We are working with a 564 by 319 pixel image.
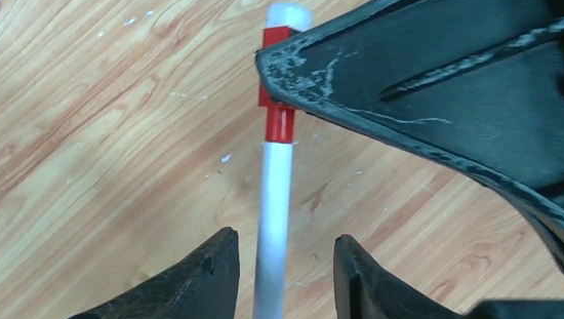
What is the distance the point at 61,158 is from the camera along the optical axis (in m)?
0.252

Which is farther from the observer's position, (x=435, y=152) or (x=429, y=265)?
(x=429, y=265)

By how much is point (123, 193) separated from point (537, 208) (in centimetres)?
22.7

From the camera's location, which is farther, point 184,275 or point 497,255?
point 497,255

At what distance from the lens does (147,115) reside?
0.259m

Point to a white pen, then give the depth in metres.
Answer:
(272,233), 0.137 metres

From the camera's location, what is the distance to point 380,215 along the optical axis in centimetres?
33.0

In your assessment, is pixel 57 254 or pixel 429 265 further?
pixel 429 265

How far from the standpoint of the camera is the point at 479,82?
0.358 ft

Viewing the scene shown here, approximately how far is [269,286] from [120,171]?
0.518ft

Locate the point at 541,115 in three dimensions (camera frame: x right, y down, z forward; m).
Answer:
(0.064, -0.011, 0.105)

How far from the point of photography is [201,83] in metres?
0.264

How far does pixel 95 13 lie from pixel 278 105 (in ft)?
0.510

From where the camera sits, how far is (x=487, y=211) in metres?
0.363

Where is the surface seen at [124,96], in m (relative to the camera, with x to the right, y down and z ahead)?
(-0.088, -0.035, 0.253)

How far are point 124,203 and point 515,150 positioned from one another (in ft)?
0.738

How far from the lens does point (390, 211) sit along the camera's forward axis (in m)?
0.332

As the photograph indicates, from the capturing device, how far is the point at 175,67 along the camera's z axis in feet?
0.842
